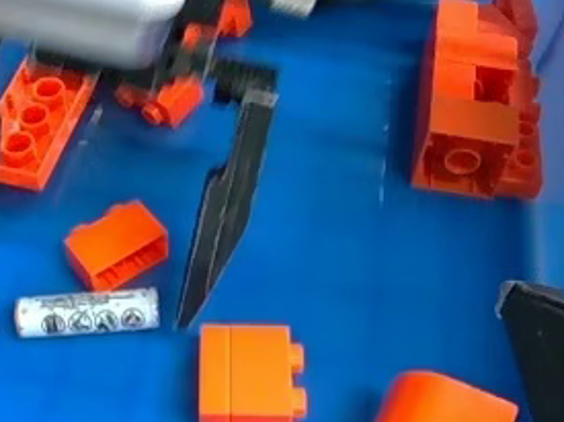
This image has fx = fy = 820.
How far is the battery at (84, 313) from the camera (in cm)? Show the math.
Actual size ≈ 4.2 cm
Endpoints: (15, 319), (158, 308)
Apparent size = sqrt((158 - 15)^2 + (319 - 308)^2) = 143 px
Distance = focal length * actual size / apparent size = 820 * 4.2 / 143 = 24.1 cm
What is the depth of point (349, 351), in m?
0.244
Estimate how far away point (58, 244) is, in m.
0.269
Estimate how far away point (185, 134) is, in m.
0.298
